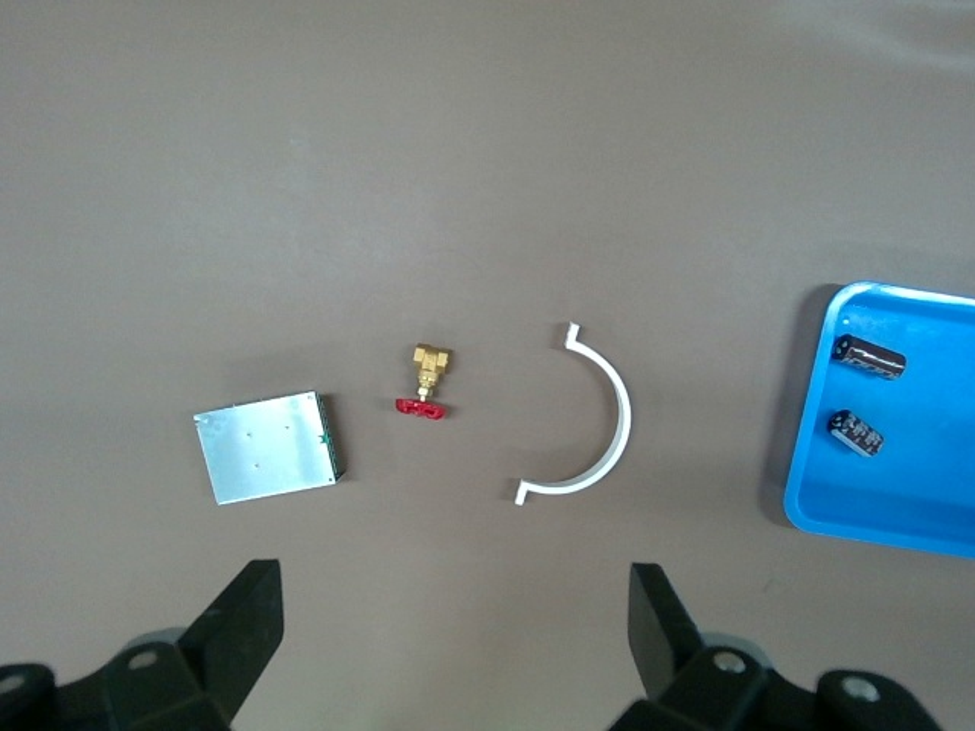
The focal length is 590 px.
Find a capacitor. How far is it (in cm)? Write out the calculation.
Pixel: (869, 355)
Edge pixels: (833, 344), (903, 369)
Size in pixels = √((903 − 833)² + (369 − 344)²) = 74 px
Physical size ≈ 7.1 cm
Distance = focal length × physical size / size in pixels = 590 × 7.1 / 74 = 56.6 cm
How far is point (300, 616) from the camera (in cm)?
66.3
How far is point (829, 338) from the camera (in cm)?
58.7
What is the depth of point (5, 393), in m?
0.636
